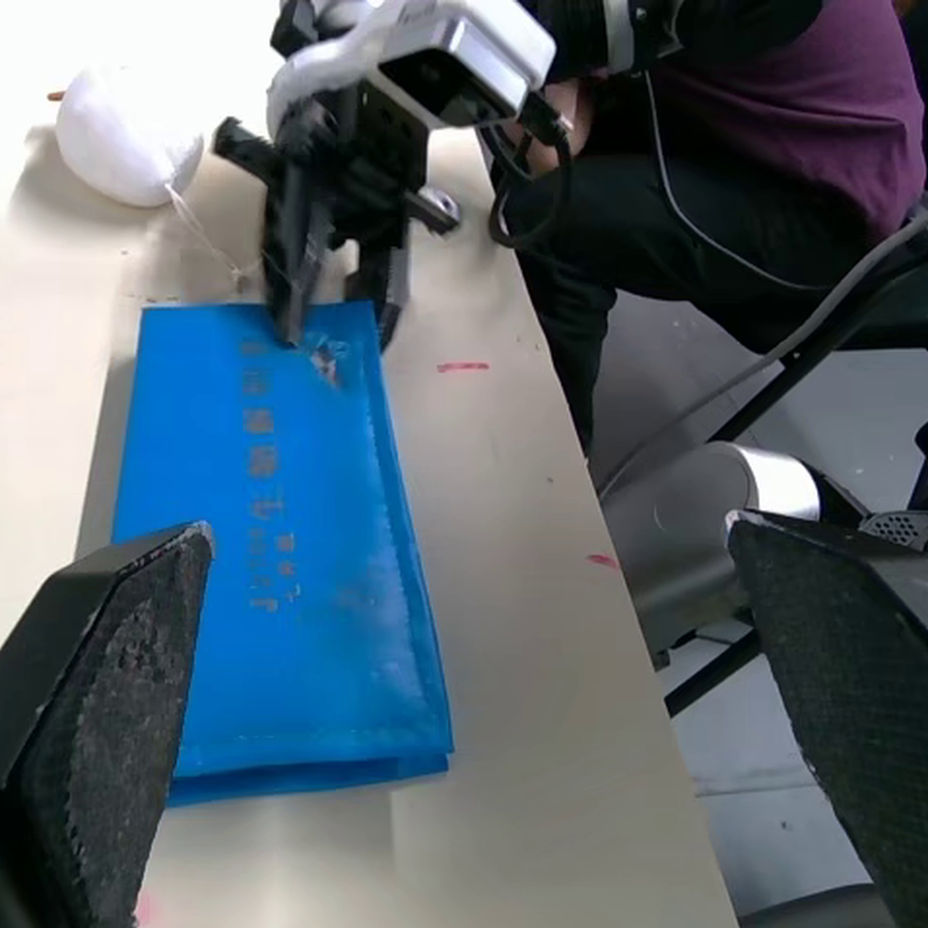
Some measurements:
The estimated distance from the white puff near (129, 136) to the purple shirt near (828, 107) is 82 cm.
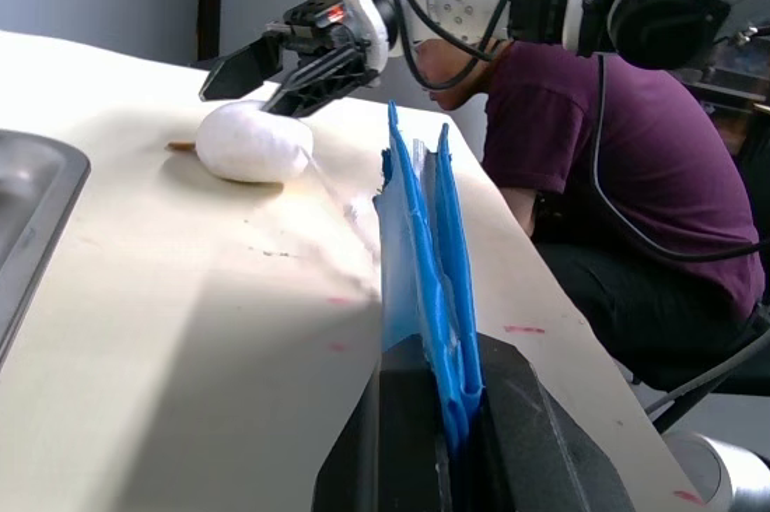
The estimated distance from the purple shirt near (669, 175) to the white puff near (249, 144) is 77 cm.
